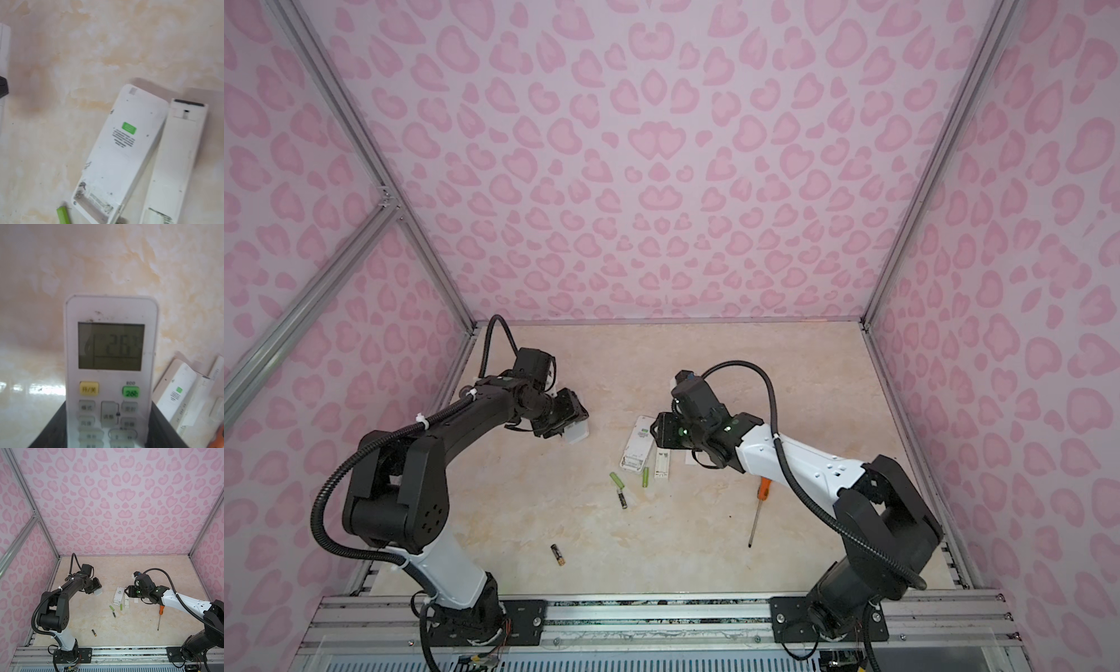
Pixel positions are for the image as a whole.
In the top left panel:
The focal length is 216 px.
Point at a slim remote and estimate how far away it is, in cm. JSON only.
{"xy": [172, 179], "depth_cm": 17.8}
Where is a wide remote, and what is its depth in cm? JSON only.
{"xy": [121, 156], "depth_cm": 21.0}
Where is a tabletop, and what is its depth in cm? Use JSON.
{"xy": [159, 0], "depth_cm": 23.3}
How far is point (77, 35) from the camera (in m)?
0.286
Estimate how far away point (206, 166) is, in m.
0.187
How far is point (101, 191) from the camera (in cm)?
21.8
